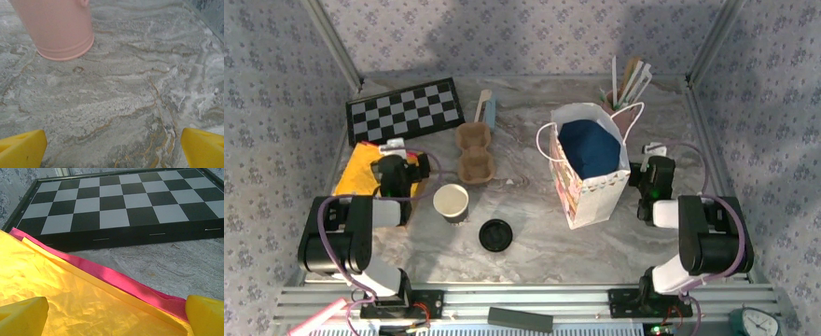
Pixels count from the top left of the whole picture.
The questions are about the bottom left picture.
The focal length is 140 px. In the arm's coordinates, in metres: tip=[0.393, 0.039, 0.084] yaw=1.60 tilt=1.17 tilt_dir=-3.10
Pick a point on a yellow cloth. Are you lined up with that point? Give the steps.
Yellow cloth: at (70, 287)
Spot straight below the gripper: (117, 324)
Offset right in the image ≈ -0.052 m
Offset up in the image ≈ 0.035 m
Image right, in the arm's axes = (cos(yaw), sin(yaw)) = (cos(1.60), sin(1.60)) = (-0.029, 1.000)
Image up, in the arm's axes = (-sin(yaw), cos(yaw)) = (-1.000, -0.029)
Move = offset right × image right + offset up × image up = -0.052 × (-0.029, 1.000) + 0.035 × (-1.000, -0.029) = (-0.033, -0.053) m
Goal = tip + move = (0.393, 0.039) + (-0.033, -0.053) = (0.360, -0.014) m
Distance to move = √((-0.033)² + (-0.053)²) = 0.062 m
Lined up (within 0.02 m)? 0.062 ≥ 0.02, so no
